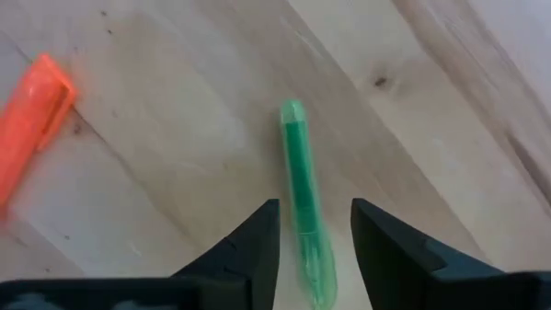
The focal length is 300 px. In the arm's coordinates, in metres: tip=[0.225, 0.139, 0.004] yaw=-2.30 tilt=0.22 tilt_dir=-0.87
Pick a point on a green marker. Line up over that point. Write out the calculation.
Green marker: pixel (317, 263)
Going straight down, the gripper lands at: (318, 205)
Offset right in the image ≈ 0.000 m
Offset up in the image ≈ -0.024 m
Image right, in the arm's axes = (cos(yaw), sin(yaw)) = (cos(-2.30), sin(-2.30)) = (-0.666, -0.746)
Image up, in the arm's axes = (-sin(yaw), cos(yaw)) = (0.746, -0.666)
Move = offset right × image right + offset up × image up = 0.000 × (-0.666, -0.746) + (-0.024) × (0.746, -0.666) = (-0.018, 0.016) m
Target = tip + move = (0.225, 0.139) + (-0.018, 0.016) = (0.207, 0.155) m
Length of the move = √((-0.018)² + 0.016²) = 0.024 m
Lined up before the move (within 0.02 m)? 0.024 ≥ 0.02, so no
